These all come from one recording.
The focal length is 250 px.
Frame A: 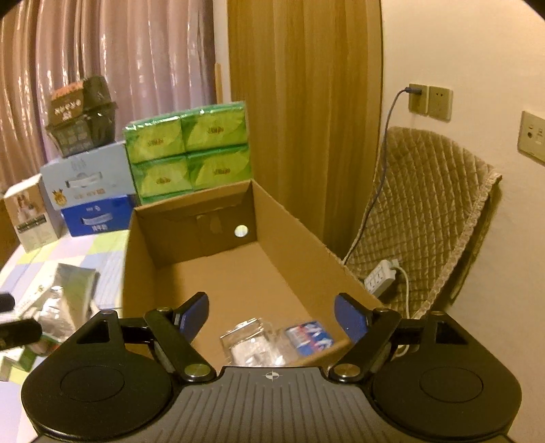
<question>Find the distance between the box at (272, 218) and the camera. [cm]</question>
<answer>38 cm.</answer>
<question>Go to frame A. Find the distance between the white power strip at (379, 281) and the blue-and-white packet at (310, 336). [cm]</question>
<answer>48 cm.</answer>
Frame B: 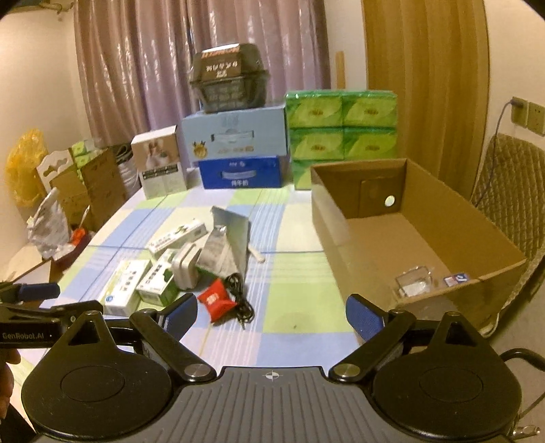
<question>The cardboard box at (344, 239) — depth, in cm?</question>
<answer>30 cm.</answer>
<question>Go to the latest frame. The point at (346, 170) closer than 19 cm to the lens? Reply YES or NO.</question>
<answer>NO.</answer>
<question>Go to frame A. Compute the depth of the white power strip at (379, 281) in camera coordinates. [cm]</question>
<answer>67 cm.</answer>
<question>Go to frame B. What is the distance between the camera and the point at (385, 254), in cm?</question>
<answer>42 cm.</answer>
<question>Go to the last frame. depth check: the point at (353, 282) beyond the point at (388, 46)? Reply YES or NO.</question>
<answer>NO.</answer>
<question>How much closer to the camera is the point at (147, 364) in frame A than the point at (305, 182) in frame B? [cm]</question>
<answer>57 cm.</answer>
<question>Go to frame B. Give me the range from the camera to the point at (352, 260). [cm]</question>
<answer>28 cm.</answer>
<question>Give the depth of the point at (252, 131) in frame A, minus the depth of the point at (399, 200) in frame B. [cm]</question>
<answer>19 cm.</answer>
